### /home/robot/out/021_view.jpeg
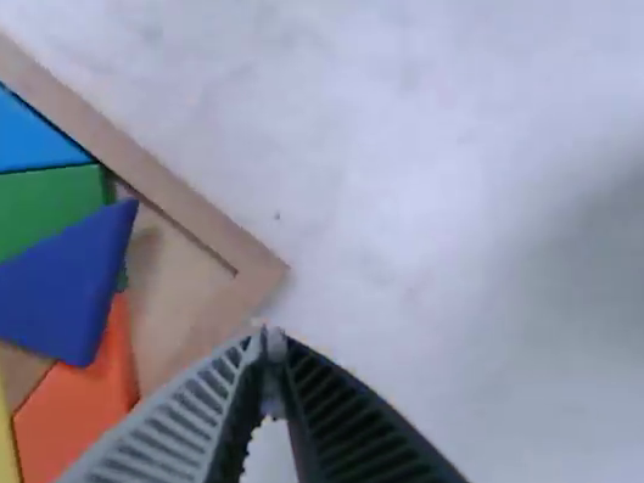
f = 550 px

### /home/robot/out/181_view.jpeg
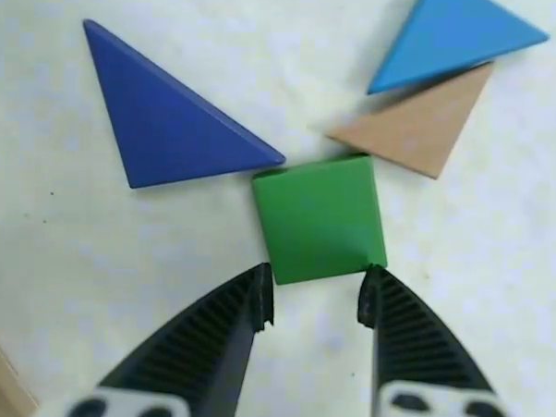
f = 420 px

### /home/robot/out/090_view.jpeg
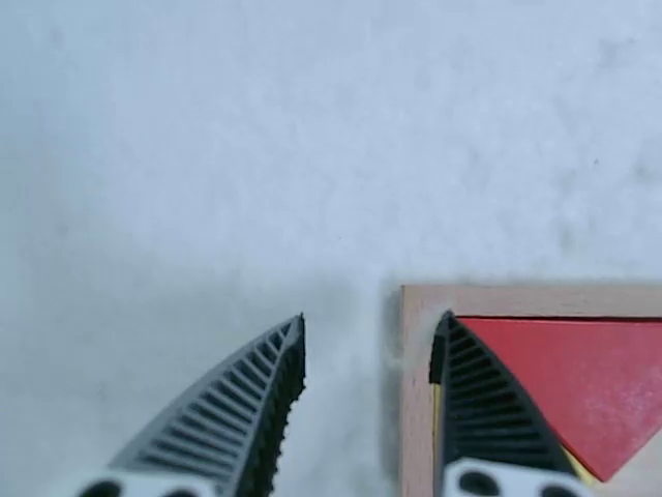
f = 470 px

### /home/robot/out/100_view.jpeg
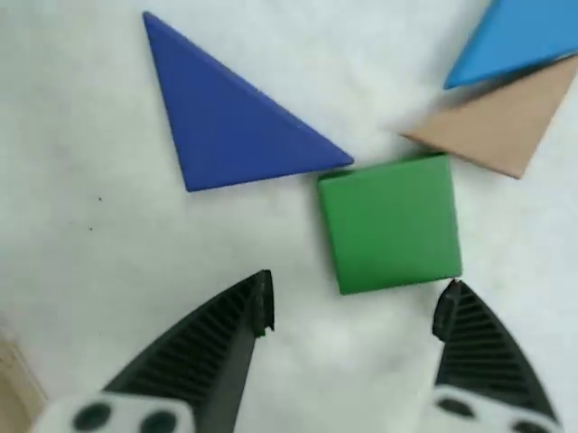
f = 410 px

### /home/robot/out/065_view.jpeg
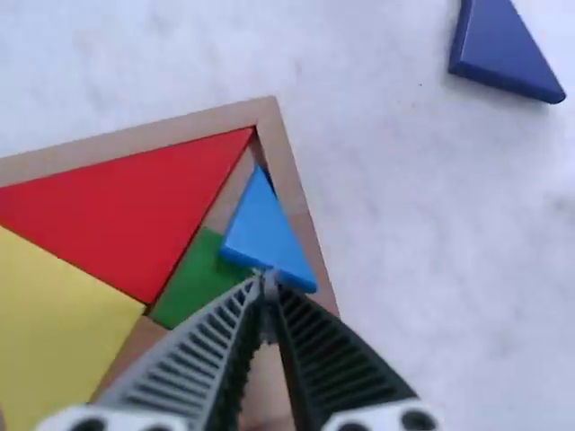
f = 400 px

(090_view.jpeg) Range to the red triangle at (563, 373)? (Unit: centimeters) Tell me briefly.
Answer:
Estimated at 14.2 cm.
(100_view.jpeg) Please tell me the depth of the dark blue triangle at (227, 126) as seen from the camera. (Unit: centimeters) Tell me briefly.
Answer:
Somewhere near 10.7 cm.
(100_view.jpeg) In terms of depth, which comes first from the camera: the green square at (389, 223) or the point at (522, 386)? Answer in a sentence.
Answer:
That's the point at (522, 386).
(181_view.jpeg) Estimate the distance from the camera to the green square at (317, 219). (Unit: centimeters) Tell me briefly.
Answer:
Somewhere near 12.3 cm.
